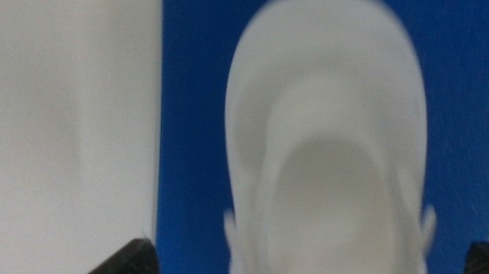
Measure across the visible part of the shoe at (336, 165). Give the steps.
Physical span: about 5.4 cm
Edges: (228, 165), (424, 165)
Span in the image = 424 - 228 = 196 px
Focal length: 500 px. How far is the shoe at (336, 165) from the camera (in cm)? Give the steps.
Depth = focal length * physical span / span in the image = 500 * 5.4 / 196 = 13.8 cm
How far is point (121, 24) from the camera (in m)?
0.126
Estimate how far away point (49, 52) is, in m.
0.130
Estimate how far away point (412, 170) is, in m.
0.138
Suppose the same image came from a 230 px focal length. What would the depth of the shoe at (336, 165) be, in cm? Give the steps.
Depth = focal length * physical span / span in the image = 230 * 5.4 / 196 = 6.3 cm
